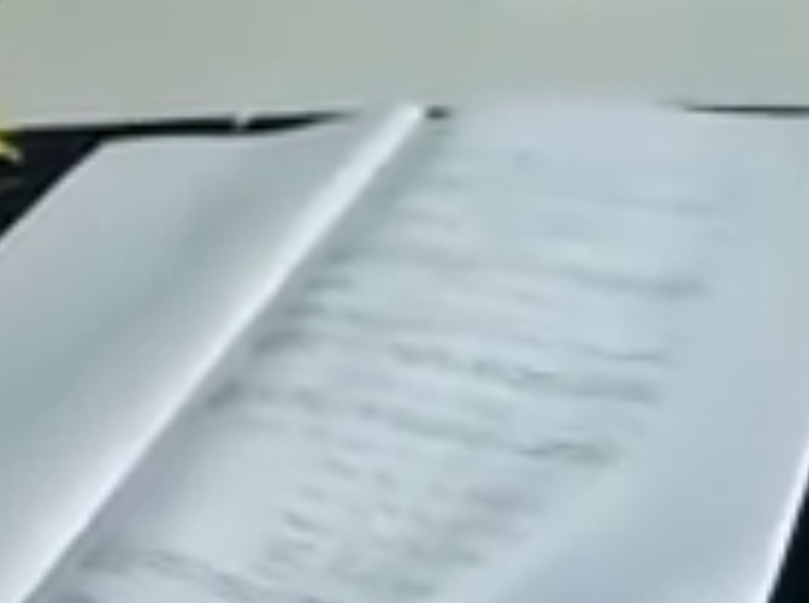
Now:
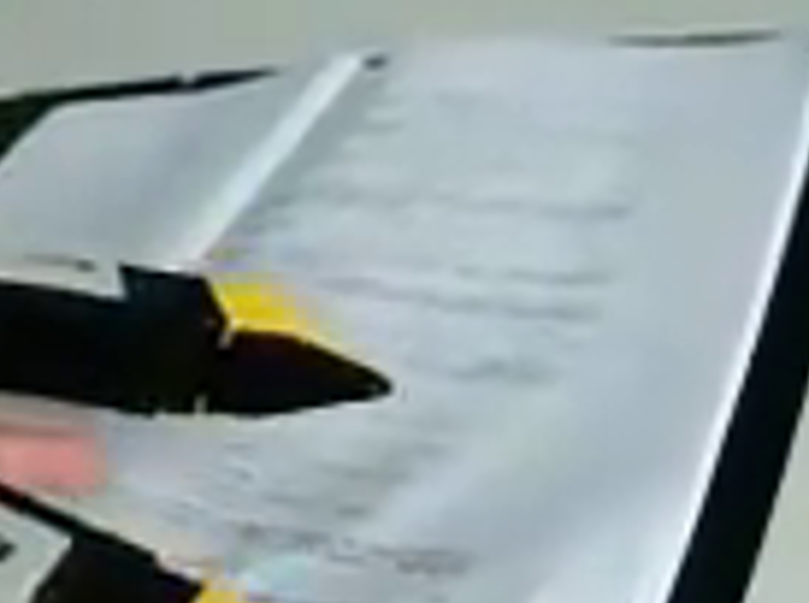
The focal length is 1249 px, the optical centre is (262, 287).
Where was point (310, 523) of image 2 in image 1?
[371, 602]
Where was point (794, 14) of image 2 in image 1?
out of view
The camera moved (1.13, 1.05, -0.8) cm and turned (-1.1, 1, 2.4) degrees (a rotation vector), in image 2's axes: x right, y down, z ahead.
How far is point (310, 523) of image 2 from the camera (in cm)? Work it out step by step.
In image 1: (371, 602)
Lens distortion: small
Without the rotation = (371, 602) rotated by (1.1, -1, -2.4) degrees = (361, 572)
Parallax in x = 361 - 310 = 51 px
Pixels from centre = 361 - 262 = 99 px
Depth = (focal length · move right - pixels from centre · move ahead) / parallax = (1249 · 1.13 - 99 · (-0.8)) / 51 = (1411.37 - (-79.2)) / 51 = 1490.57 / 51 = 29.2 cm
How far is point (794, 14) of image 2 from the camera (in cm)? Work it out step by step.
In image 1: out of view, so can't triangulate
Depth ≈ 41.0 cm
